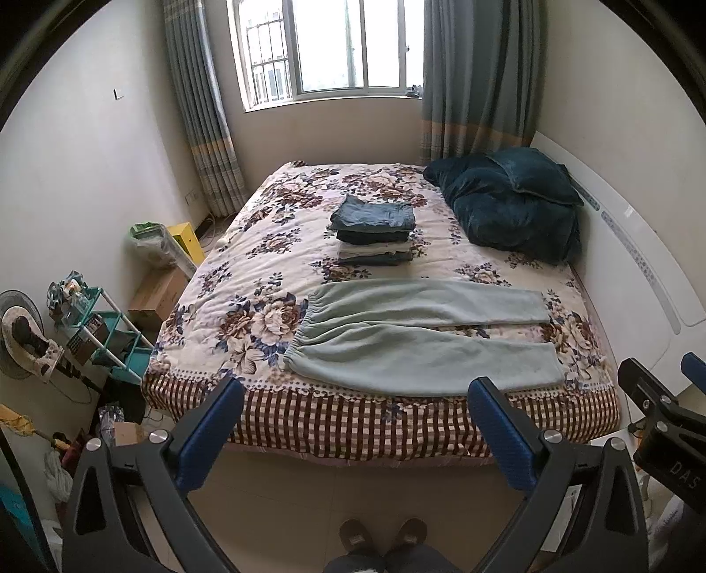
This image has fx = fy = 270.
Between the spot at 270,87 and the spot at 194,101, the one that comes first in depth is the spot at 194,101.
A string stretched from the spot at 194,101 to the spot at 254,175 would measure three feet.
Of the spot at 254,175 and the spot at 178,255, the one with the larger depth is the spot at 254,175.
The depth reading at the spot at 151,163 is five feet.
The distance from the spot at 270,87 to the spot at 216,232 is five feet.
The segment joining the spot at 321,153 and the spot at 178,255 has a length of four feet.
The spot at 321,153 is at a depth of six feet.
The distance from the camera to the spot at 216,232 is seven feet.
